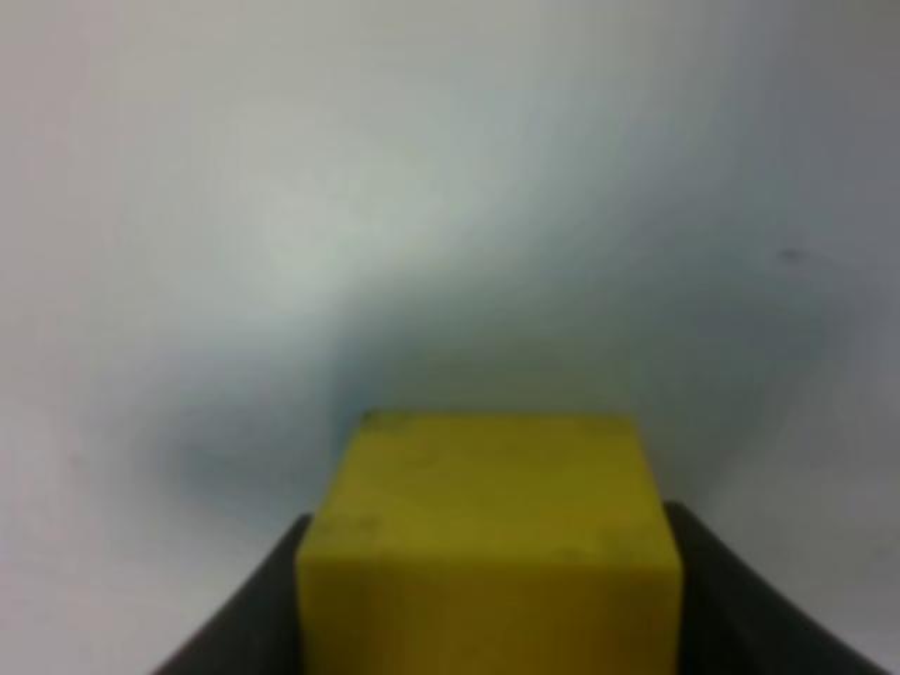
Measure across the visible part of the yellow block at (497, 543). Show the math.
Actual span ≈ 4.4 cm
Edges: (303, 543), (672, 543)
Span in pixels = 672 - 303 = 369 px
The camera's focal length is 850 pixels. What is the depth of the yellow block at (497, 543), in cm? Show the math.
Depth = focal length * actual span / span in pixels = 850 * 4.4 / 369 = 10.1 cm
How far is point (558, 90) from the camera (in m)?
0.11
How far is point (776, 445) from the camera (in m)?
0.12
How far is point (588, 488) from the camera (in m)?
0.11
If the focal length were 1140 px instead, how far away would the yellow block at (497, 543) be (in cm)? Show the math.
Depth = focal length * actual span / span in pixels = 1140 * 4.4 / 369 = 13.6 cm
